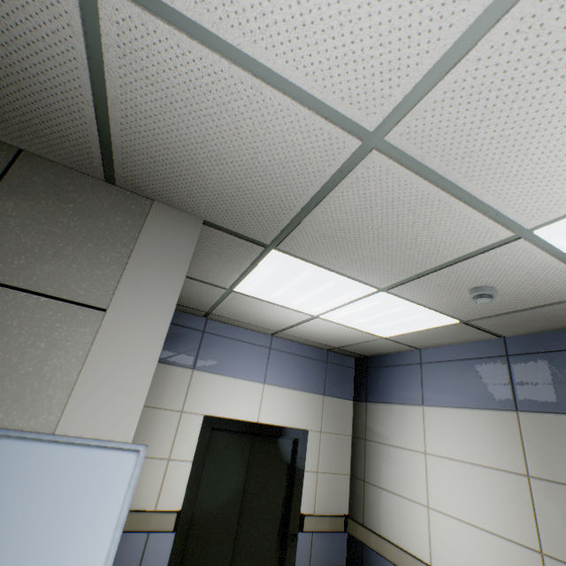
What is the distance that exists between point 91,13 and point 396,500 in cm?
462

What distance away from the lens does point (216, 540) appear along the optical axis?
3.26 metres

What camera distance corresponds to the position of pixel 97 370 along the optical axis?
1.29 m

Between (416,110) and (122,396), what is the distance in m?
1.67

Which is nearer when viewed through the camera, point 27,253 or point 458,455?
point 27,253

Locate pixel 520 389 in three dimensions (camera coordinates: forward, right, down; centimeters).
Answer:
(260, 218, 98)

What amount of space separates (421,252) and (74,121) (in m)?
1.90

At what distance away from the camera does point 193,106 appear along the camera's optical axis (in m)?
1.09

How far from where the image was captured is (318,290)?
2.48 meters

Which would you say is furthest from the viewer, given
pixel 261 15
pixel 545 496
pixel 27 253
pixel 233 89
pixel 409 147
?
pixel 545 496

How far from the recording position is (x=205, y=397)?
11.8 ft

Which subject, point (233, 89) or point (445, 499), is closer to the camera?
point (233, 89)

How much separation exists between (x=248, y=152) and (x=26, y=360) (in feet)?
4.31

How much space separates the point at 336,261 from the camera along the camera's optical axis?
198cm

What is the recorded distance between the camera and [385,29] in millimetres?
794

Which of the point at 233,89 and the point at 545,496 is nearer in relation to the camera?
the point at 233,89

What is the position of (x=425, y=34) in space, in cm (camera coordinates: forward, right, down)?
(79, 40, -69)

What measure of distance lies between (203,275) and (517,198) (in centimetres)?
221

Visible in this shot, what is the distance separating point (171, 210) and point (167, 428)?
2761 millimetres

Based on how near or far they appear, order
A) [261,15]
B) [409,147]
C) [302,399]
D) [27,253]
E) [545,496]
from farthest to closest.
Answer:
1. [302,399]
2. [545,496]
3. [27,253]
4. [409,147]
5. [261,15]

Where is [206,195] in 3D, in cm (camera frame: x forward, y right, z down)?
(156, -42, -48)

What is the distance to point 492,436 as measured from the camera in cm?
268

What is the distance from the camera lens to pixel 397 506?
331cm
